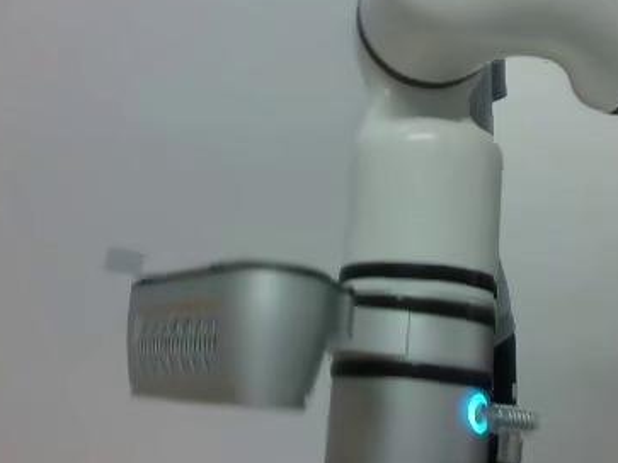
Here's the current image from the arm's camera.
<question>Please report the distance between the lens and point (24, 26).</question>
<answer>around 0.807 metres</answer>
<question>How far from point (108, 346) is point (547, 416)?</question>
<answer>around 1.907 metres</answer>
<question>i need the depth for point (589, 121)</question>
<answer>around 2.482 metres</answer>
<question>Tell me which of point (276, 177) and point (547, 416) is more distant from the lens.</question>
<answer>point (547, 416)</answer>
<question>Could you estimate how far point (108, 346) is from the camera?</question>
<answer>around 0.805 metres</answer>
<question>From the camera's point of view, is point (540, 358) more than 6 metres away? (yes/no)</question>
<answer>no</answer>
